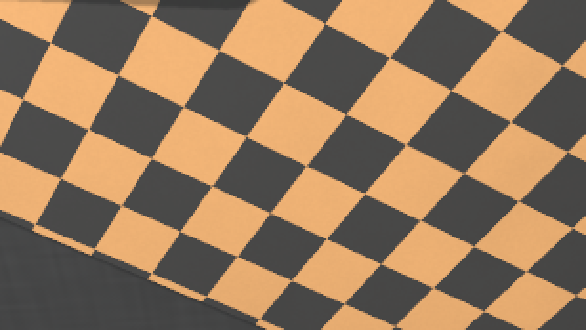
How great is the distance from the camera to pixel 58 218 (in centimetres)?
18.6

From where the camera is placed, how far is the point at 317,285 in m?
0.201

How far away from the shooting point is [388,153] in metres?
0.181

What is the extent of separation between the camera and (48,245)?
0.192 m

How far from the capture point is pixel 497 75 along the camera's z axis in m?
0.172

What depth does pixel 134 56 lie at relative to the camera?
6.49 inches

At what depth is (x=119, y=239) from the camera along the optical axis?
0.191 meters

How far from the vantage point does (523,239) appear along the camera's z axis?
19.6 cm

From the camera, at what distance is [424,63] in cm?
16.9
